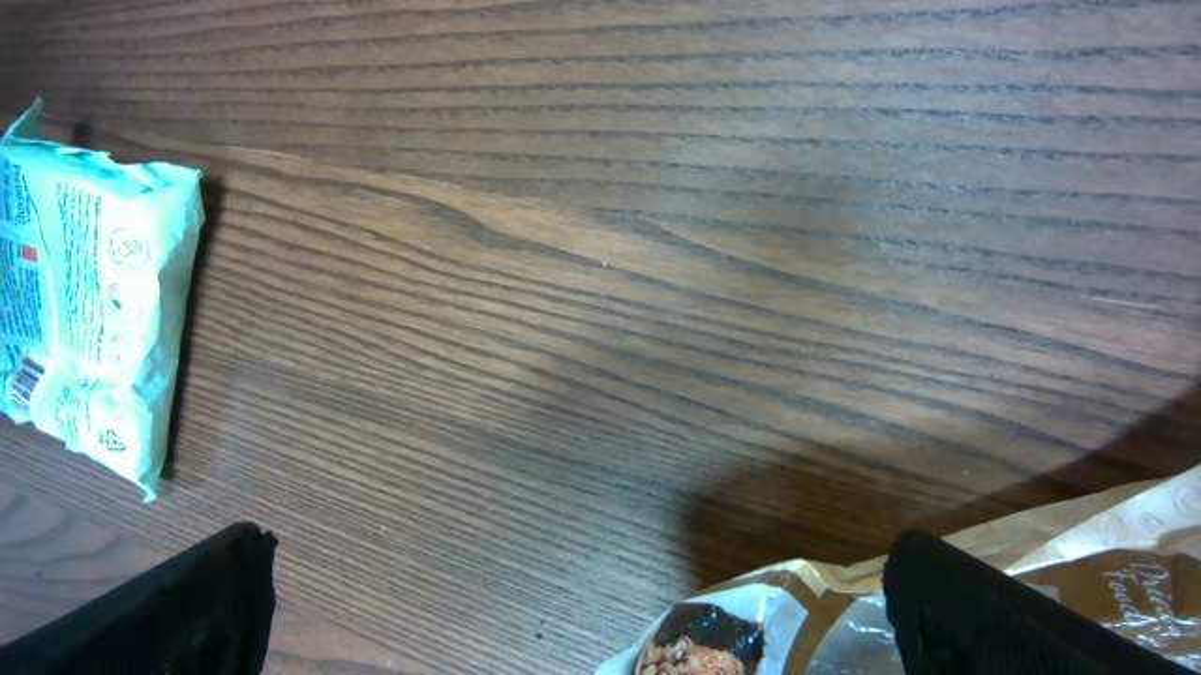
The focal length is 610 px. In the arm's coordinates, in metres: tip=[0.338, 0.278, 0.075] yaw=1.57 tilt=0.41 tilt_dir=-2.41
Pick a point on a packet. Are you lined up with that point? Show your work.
Packet: pixel (102, 218)
Spot straight below the gripper: (677, 422)
Error right in the image: about -0.181 m
Error up in the image: about 0.059 m
Image right, in the arm's axes = (cos(yaw), sin(yaw)) = (cos(1.57), sin(1.57)) = (0.001, 1.000)
Image up, in the arm's axes = (-sin(yaw), cos(yaw)) = (-1.000, 0.001)
Move = error right * image right + error up * image up = -0.181 * (0.001, 1.000) + 0.059 * (-1.000, 0.001) = (-0.059, -0.181) m
Target = tip + move = (0.338, 0.278) + (-0.059, -0.181) = (0.279, 0.097) m
Length of the move = sqrt((-0.059)^2 + (-0.181)^2) = 0.190 m
Lined up (within 0.02 m)? 0.190 >= 0.02, so no
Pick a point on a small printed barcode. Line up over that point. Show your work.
Small printed barcode: pixel (34, 372)
Spot straight below the gripper: (677, 422)
Error right in the image: about -0.238 m
Error up in the image: about 0.003 m
Image right, in the arm's axes = (cos(yaw), sin(yaw)) = (cos(1.57), sin(1.57)) = (0.001, 1.000)
Image up, in the arm's axes = (-sin(yaw), cos(yaw)) = (-1.000, 0.001)
Move = error right * image right + error up * image up = -0.238 * (0.001, 1.000) + 0.003 * (-1.000, 0.001) = (-0.003, -0.238) m
Target = tip + move = (0.338, 0.278) + (-0.003, -0.238) = (0.335, 0.040) m
Length of the move = sqrt((-0.003)^2 + (-0.238)^2) = 0.238 m
Already lined up (within 0.02 m)? 0.238 >= 0.02, so no
